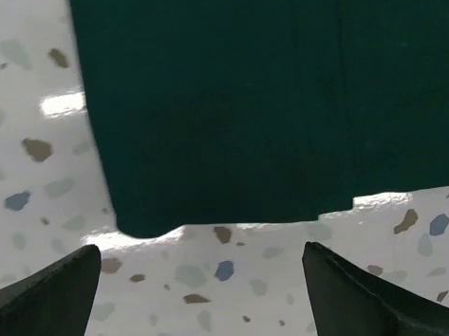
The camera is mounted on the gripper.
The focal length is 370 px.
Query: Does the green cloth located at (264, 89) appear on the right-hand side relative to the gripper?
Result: yes
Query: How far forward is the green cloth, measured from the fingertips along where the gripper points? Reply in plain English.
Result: The green cloth lies ahead of the gripper tips, along the gripper axis, by 0.089 metres.
